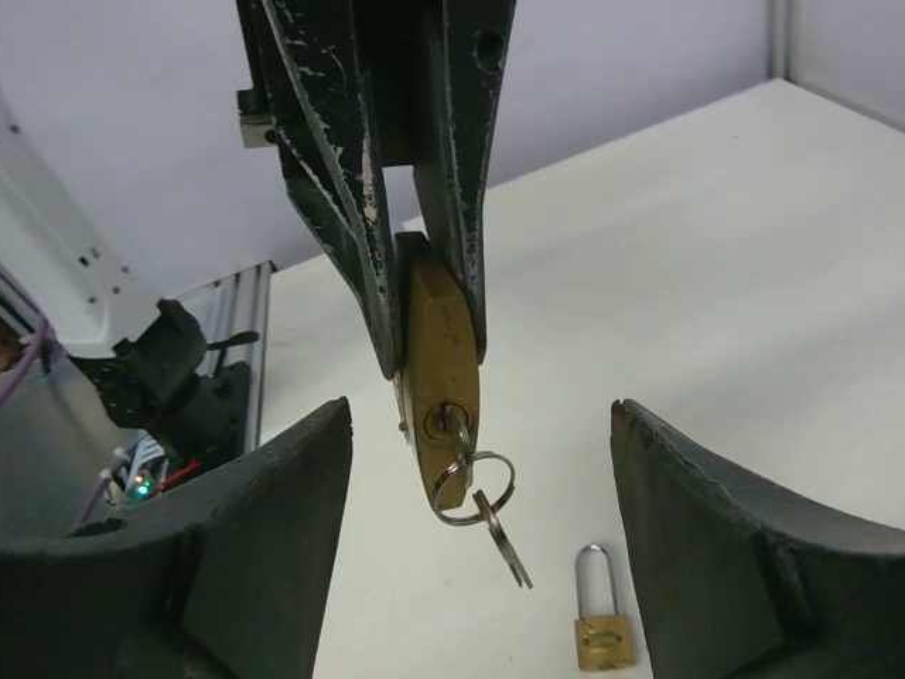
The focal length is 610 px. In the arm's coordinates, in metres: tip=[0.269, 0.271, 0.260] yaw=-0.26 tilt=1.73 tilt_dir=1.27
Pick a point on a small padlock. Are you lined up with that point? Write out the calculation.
Small padlock: at (603, 630)
Spot straight below the gripper: below the picture
Offset right in the picture ≈ 0.005 m
Offset up in the picture ≈ 0.049 m
Picture right, in the arm's axes = (cos(yaw), sin(yaw)) = (cos(-0.26), sin(-0.26)) = (0.966, -0.257)
Picture up, in the arm's axes = (-sin(yaw), cos(yaw)) = (0.257, 0.966)
Move = offset right · picture right + offset up · picture up = 0.005 · (0.966, -0.257) + 0.049 · (0.257, 0.966) = (0.017, 0.046) m
Goal = tip + move = (0.269, 0.271) + (0.017, 0.046) = (0.286, 0.317) m
Length of the move = √(0.017² + 0.046²) = 0.049 m
Lined up (within 0.02 m)? 0.049 ≥ 0.02, so no
